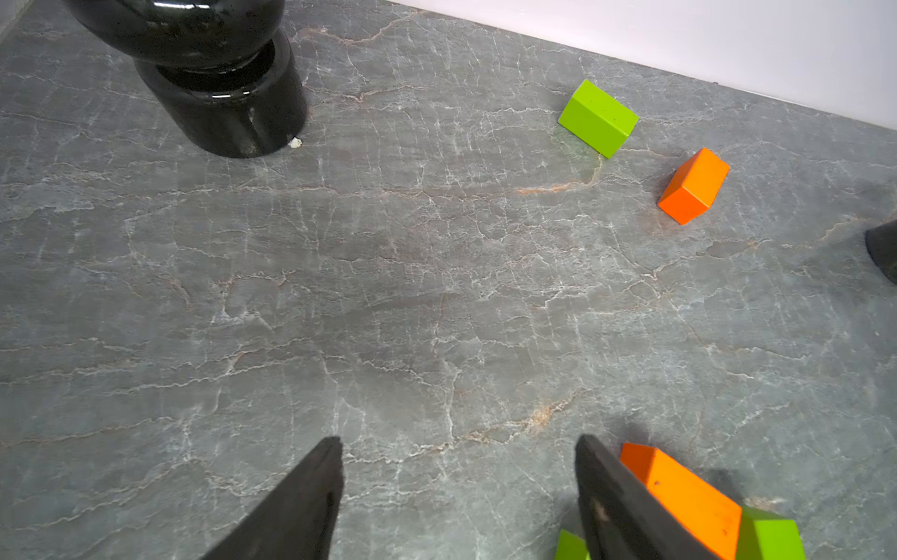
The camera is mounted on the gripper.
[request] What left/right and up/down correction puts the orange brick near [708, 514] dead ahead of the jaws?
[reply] 14.6 centimeters to the right, then 10.7 centimeters down.
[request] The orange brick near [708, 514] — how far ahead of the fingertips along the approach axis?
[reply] 4.0 centimeters.
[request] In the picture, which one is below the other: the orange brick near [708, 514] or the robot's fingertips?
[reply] The orange brick near [708, 514].
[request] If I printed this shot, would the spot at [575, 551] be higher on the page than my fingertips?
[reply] No.
